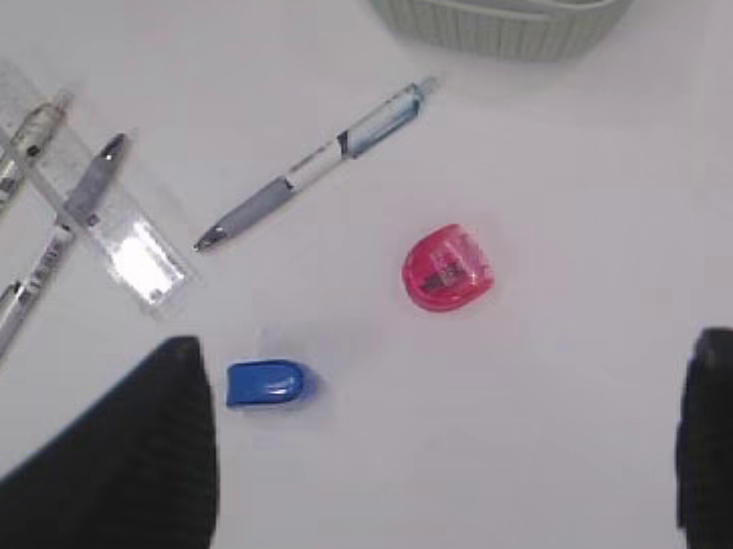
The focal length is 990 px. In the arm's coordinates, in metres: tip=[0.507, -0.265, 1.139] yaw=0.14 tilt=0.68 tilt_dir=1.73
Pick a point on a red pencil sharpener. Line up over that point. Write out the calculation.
Red pencil sharpener: at (451, 271)
Spot straight below the gripper: (442, 394)
Error right in the image ≈ 0.005 m
Error up in the image ≈ 0.057 m
Image right, in the arm's axes = (cos(yaw), sin(yaw)) = (cos(0.14), sin(0.14)) = (0.990, 0.140)
Image up, in the arm's axes = (-sin(yaw), cos(yaw)) = (-0.140, 0.990)
Move = error right * image right + error up * image up = 0.005 * (0.990, 0.140) + 0.057 * (-0.140, 0.990) = (-0.003, 0.057) m
Target = tip + move = (0.507, -0.265) + (-0.003, 0.057) = (0.504, -0.208) m
Length of the move = sqrt((-0.003)^2 + 0.057^2) = 0.057 m
Lined up to begin with (within 0.02 m)? 0.057 >= 0.02, so no
